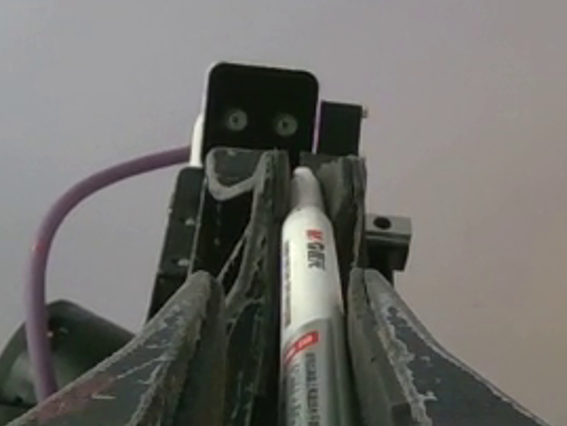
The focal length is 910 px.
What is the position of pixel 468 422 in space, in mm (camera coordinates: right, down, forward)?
(18, 20, 89)

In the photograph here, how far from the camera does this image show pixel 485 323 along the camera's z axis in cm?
76.6

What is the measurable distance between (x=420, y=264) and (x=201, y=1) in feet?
0.902

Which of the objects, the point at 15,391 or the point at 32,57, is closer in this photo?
the point at 15,391

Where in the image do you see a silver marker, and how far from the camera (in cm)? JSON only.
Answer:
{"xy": [310, 410], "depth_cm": 12.2}

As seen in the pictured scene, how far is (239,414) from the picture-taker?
22.4 cm

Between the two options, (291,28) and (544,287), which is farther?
(544,287)

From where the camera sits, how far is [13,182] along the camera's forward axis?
71.2cm

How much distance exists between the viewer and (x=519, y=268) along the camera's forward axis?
0.755 metres

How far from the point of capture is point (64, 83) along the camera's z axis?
693 millimetres

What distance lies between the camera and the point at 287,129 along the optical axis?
0.329 m

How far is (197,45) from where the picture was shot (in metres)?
0.690

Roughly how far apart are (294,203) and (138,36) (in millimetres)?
529

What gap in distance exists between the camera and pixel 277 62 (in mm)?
696

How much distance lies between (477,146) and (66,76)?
32.5cm

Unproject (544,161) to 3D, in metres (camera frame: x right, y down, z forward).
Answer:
(0.212, -0.042, 0.731)

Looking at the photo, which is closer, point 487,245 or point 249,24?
point 249,24
